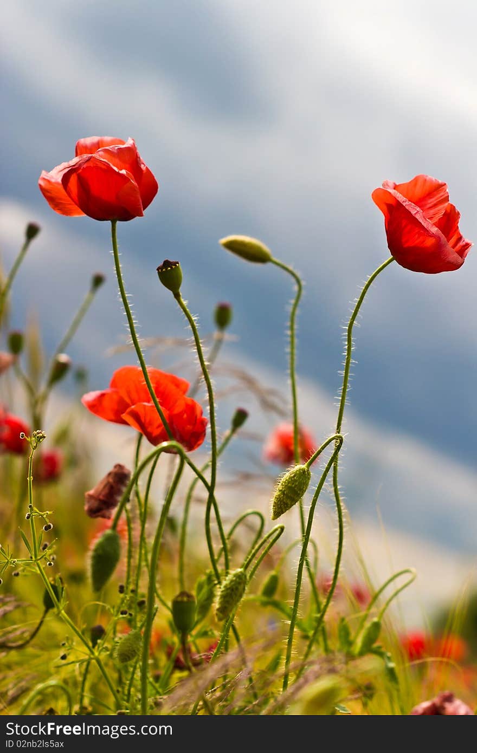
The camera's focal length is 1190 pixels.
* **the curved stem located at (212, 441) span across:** 0.2 centimetres.
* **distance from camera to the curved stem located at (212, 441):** 50.0 centimetres.
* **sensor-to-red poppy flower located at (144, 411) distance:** 50.3 centimetres.
